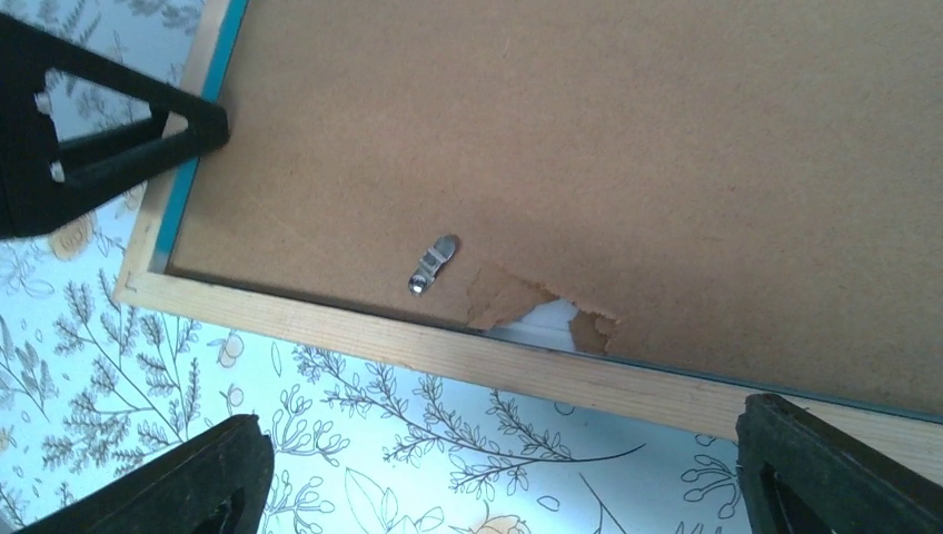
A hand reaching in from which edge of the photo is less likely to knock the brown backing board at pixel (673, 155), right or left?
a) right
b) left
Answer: b
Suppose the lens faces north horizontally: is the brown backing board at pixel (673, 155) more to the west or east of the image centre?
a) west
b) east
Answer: b
